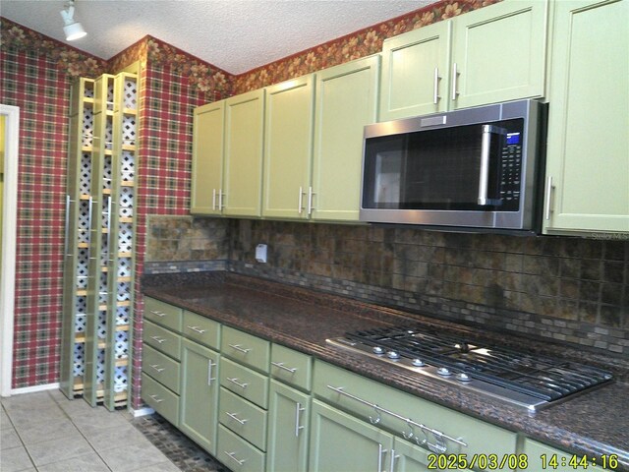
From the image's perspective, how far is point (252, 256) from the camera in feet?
11.4

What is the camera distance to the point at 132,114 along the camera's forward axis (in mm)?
3271

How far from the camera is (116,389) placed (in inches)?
132

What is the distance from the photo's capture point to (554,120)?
1562mm

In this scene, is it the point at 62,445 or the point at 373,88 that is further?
the point at 62,445

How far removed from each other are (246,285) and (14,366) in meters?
1.72

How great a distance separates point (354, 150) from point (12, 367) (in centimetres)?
290

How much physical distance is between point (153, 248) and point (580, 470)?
270 centimetres

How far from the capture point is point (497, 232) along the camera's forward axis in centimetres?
165

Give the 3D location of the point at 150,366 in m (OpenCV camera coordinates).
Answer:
(-1.01, 0.80, 3.16)

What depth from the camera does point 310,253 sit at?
3016 mm

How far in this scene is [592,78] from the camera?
1.48m

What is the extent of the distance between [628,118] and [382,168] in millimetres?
882

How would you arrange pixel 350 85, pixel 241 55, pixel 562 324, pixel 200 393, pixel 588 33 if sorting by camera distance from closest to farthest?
1. pixel 588 33
2. pixel 562 324
3. pixel 350 85
4. pixel 200 393
5. pixel 241 55

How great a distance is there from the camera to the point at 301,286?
307 cm

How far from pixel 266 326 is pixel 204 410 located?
2.38 feet

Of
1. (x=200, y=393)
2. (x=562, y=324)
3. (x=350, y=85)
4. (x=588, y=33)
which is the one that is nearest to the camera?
(x=588, y=33)

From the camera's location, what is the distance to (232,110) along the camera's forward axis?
3.07m

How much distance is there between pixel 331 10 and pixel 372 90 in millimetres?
638

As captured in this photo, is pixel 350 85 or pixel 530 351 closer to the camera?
pixel 530 351

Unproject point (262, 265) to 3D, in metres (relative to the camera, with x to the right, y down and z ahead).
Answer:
(-0.34, 0.20, 3.39)

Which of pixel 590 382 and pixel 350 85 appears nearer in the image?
pixel 590 382

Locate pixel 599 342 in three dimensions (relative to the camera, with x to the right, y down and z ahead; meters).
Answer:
(0.98, 0.37, 1.76)
